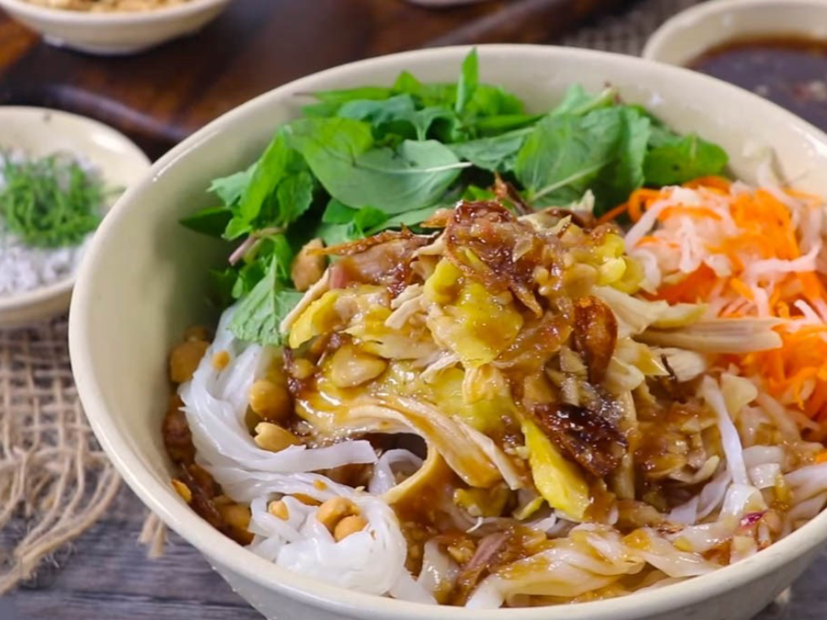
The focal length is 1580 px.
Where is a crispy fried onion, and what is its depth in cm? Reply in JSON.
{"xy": [498, 249], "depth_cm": 39.0}
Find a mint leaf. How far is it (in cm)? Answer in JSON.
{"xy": [374, 165], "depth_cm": 46.1}
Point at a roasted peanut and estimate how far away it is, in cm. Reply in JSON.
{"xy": [354, 366], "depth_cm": 40.9}
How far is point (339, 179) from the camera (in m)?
0.453
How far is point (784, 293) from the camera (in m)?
0.440
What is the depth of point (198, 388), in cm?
43.1
